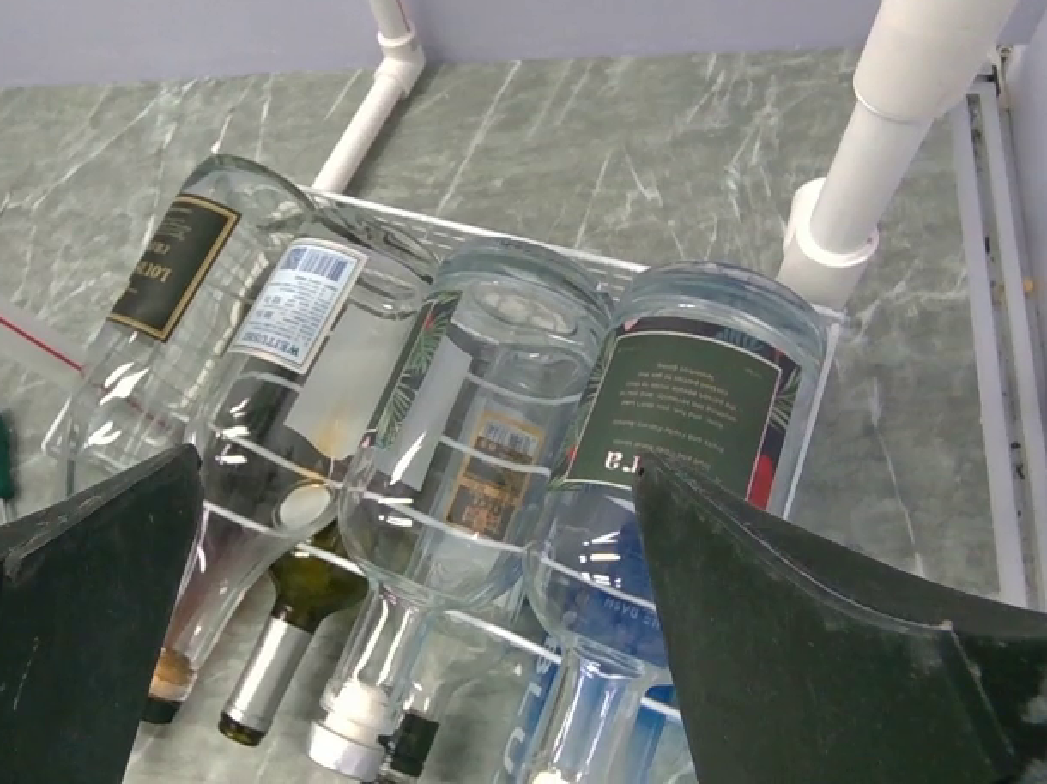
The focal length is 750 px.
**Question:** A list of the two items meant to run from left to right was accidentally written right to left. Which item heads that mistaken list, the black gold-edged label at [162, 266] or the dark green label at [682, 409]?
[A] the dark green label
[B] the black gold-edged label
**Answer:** A

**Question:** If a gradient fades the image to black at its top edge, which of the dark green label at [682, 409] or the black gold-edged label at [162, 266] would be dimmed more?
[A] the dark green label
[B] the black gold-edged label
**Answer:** B

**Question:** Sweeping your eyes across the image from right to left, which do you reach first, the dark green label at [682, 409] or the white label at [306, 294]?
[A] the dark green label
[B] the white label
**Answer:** A

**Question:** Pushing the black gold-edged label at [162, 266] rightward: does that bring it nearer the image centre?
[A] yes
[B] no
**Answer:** A

